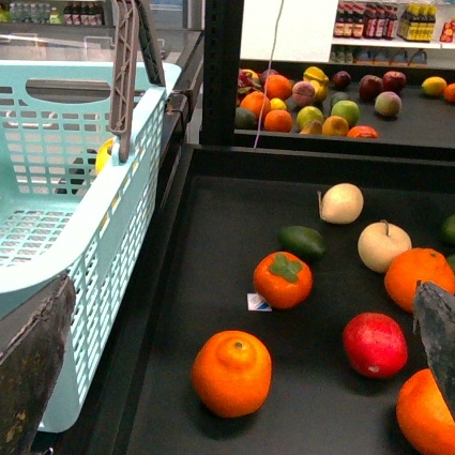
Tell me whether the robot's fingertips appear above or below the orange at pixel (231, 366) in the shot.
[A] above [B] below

[A]

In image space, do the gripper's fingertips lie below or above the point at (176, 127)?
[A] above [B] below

[B]

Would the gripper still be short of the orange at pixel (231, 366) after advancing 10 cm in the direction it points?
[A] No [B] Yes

[B]

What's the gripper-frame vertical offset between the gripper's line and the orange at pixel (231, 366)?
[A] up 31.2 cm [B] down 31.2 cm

[B]

